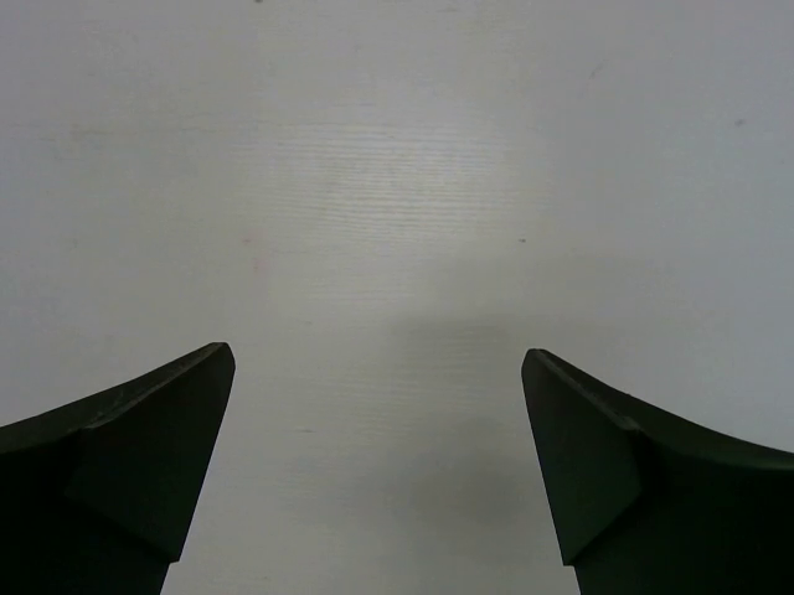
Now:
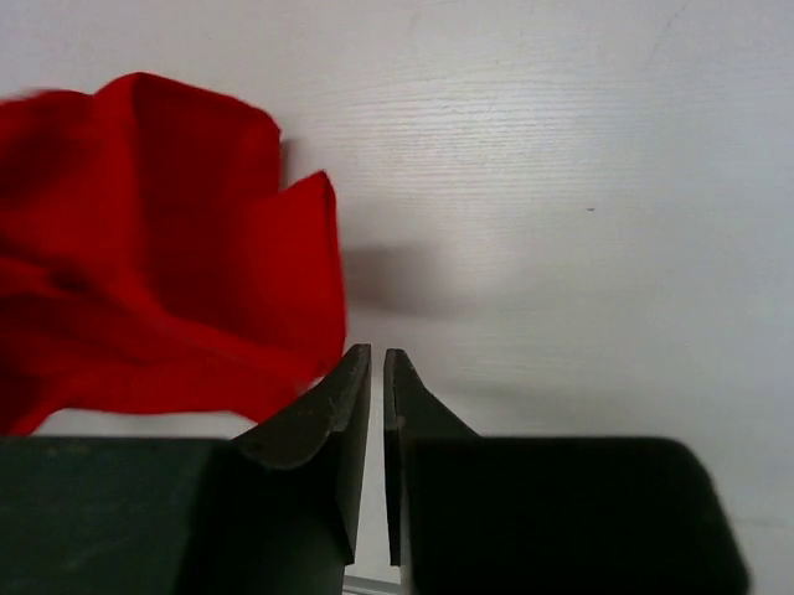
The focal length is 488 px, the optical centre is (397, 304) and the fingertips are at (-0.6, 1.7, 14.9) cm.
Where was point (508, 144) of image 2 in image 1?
[444, 173]
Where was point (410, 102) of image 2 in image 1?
[348, 125]
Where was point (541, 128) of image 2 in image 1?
[476, 160]
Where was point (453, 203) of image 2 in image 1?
[389, 228]
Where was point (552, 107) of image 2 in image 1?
[487, 140]
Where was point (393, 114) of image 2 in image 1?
[331, 136]
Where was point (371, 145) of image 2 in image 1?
[307, 165]
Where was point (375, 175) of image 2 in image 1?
[310, 195]
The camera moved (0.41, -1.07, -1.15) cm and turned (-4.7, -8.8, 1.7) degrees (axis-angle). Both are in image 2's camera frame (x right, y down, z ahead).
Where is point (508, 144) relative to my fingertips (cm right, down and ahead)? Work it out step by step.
In image 1: (444, 173)
Lens distortion: small
With the camera's turn undone = (444, 173) rotated by (4.7, 8.8, -1.7) degrees = (519, 122)
Disparity in y = 122 − 144 = -22 px
Pixels from centre = 122 − 304 = -182 px
Depth = (focal length × move down − pixels from centre × move ahead) / disparity = (488 × (-1.07) − (-182) × (-1.15)) / (-22) = (-522.16 − 209.3) / (-22) = -731.46 / (-22) = 33.2 cm
Right of the camera = (x − centre x) × depth / focal length = (508 − 397) × 33.2 / 488 = 7.6 cm
Down from the camera = (y − centre y) × depth / focal length = (144 − 304) × 33.2 / 488 = -10.9 cm
Offset = (right, down, depth) − fingertips = (7.6, -10.9, 33.2) − (-0.6, 1.7, 14.9) = (8.2, -12.6, 18.3) cm
Between the fingers? no
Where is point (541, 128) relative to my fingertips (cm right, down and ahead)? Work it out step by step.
In image 1: (476, 160)
Lens distortion: small
With the camera's turn undone = (476, 160) rotated by (4.7, 8.8, -1.7) degrees = (554, 105)
Disparity in y = 105 − 128 = -23 px
Pixels from centre = 105 − 304 = -199 px
Depth = (focal length × move down − pixels from centre × move ahead) / disparity = (488 × (-1.07) − (-199) × (-1.15)) / (-23) = (-522.16 − 228.85) / (-23) = -751.01 / (-23) = 32.7 cm
Right of the camera ≈ 9.7 cm
Down from the camera ≈ -12.0 cm
Offset = (right, down, depth) − fingertips = (9.7, -12.0, 32.7) − (-0.6, 1.7, 14.9) = (10.3, -13.7, 17.8) cm
Between the fingers? no
